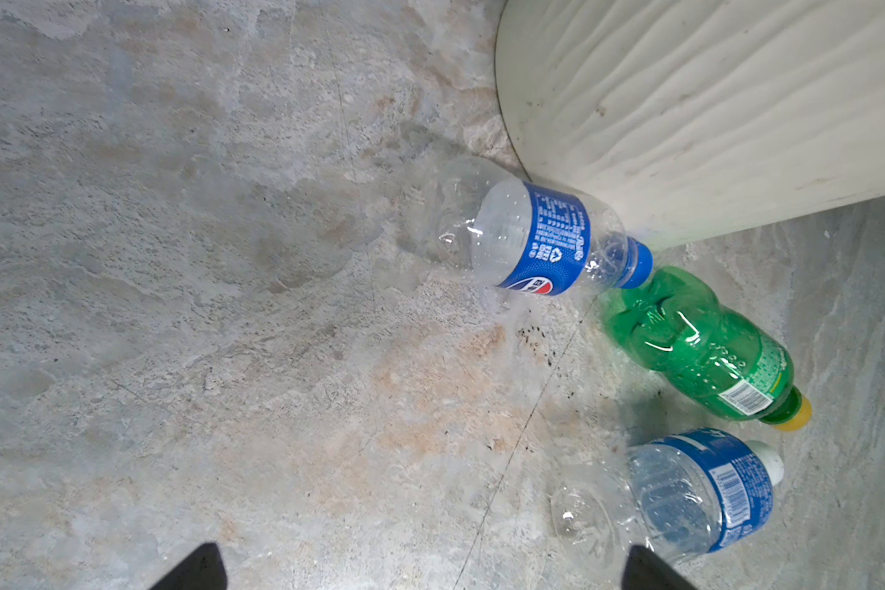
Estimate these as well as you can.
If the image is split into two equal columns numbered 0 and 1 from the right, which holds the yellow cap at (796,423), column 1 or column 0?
Column 0

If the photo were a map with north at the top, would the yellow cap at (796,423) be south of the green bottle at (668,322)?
Yes

